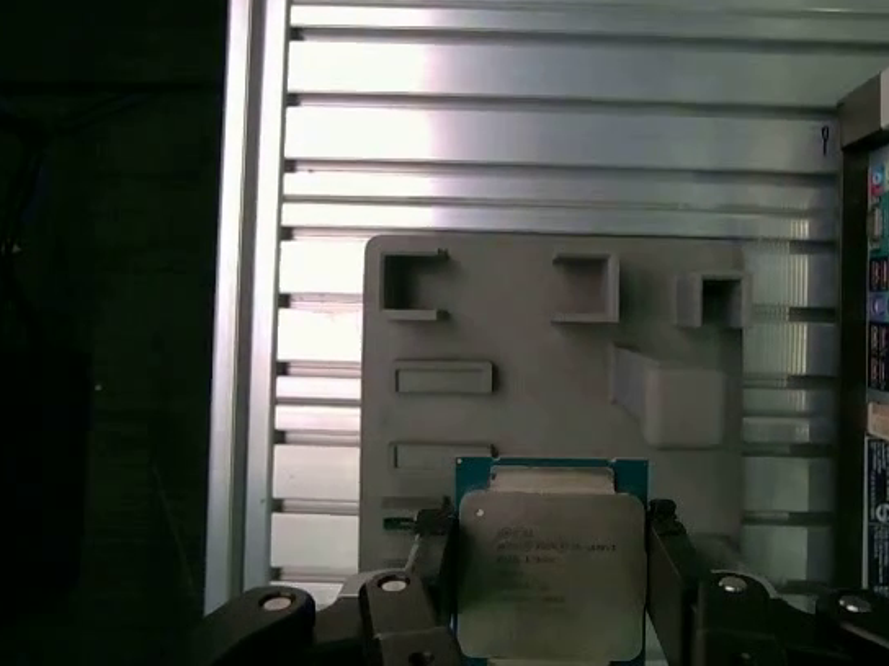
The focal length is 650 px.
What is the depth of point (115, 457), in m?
1.222
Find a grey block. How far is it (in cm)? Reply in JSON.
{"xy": [674, 400], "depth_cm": 23.1}
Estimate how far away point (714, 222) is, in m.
0.381
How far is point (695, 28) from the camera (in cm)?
38.4
